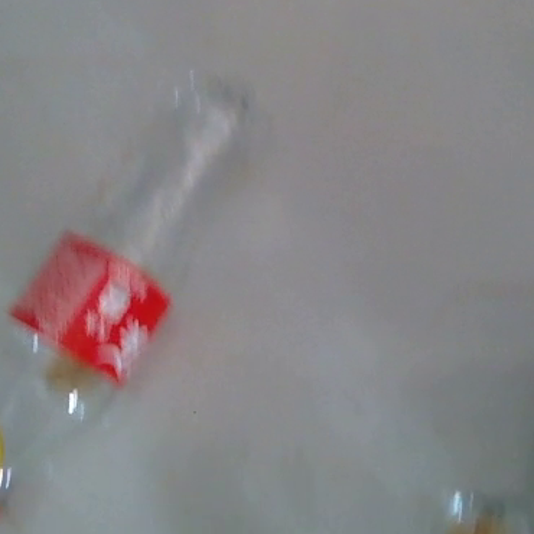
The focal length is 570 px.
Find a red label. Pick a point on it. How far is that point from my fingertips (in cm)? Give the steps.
Where the fingertips would meet: pixel (281, 425), depth ≈ 9.4 cm
Red label: pixel (90, 302), depth ≈ 24.2 cm
Forward = object depth − fingertip depth = 24.2 − 9.4 = 14.8 cm
Right of the fingertips ≈ -7.9 cm
Down from the fingertips ≈ 0.3 cm
Total distance = √(forward² + right² + down²) = √(14.8² + (-7.9)² + 0.3²) = 16.8 cm
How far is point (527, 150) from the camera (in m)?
0.36
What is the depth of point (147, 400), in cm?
28.5
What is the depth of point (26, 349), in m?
0.29
